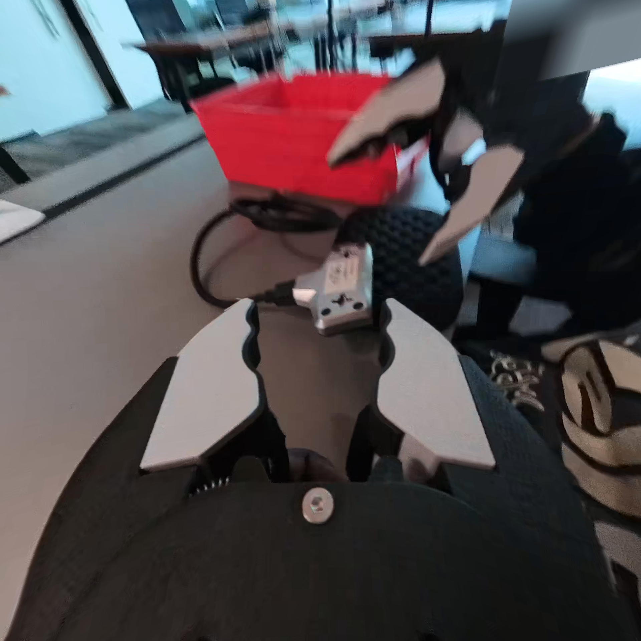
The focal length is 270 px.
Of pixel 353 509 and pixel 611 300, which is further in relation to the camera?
pixel 611 300

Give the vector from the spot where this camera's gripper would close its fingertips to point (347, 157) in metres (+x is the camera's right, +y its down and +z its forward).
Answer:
(0.021, -0.112, 0.058)

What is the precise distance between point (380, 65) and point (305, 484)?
92.75 inches

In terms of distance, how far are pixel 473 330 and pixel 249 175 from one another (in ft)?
1.262

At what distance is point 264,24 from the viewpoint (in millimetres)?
2076

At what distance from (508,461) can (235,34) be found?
2791 mm

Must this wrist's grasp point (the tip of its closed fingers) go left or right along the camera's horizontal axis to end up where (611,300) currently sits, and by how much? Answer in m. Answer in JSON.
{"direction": "right", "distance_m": 0.285}

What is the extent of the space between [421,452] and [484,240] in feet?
1.316

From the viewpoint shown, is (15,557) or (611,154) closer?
(15,557)

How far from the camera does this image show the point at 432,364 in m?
0.086

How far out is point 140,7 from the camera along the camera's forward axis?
208.4 centimetres

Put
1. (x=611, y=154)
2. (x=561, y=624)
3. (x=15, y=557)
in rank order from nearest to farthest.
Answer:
(x=561, y=624), (x=15, y=557), (x=611, y=154)

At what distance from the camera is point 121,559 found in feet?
0.141

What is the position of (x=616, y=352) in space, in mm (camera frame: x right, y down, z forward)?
(169, 18, 154)

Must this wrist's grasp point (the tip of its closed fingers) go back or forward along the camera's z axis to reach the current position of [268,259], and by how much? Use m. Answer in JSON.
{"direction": "forward", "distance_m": 0.159}

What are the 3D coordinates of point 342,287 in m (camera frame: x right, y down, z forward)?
(0.016, -0.024, 0.198)

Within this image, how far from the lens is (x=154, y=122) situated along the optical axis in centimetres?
331.6

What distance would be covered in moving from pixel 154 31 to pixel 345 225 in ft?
10.571

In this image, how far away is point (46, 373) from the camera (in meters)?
0.226

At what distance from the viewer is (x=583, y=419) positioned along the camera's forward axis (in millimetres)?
167

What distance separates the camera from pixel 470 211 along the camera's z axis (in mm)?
186

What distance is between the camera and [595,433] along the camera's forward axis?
15.8 cm

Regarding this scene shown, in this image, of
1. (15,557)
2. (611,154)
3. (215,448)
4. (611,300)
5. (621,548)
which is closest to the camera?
(215,448)

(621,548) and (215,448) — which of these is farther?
(621,548)

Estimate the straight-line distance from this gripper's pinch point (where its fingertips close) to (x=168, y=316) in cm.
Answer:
18.4

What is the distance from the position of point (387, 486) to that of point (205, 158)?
0.622 meters

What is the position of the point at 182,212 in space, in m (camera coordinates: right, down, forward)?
(-0.199, -0.155, 0.386)
